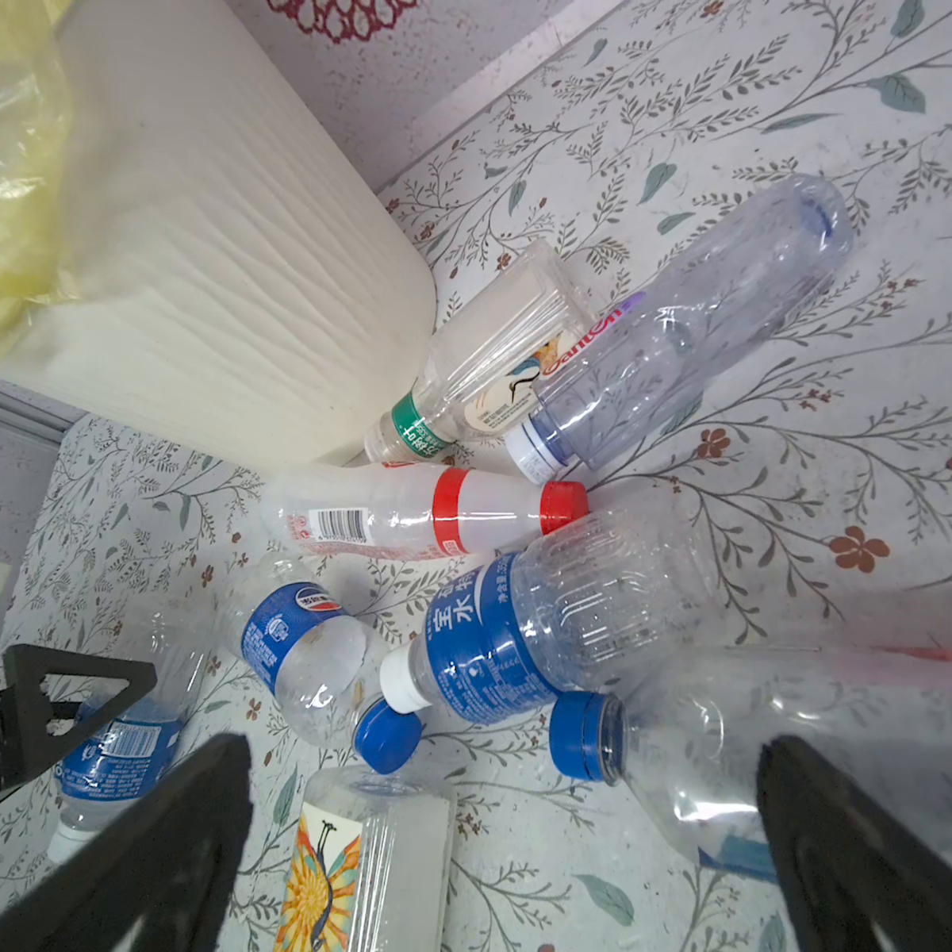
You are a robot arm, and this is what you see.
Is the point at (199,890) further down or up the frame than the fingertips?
down
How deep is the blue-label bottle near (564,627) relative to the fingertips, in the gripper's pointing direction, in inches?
about 3.9 in
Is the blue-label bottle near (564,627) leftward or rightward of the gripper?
right
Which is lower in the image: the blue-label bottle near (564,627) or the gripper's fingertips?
the gripper's fingertips
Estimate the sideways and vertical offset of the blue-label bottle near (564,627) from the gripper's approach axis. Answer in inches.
right 0.9 in, down 2.4 in
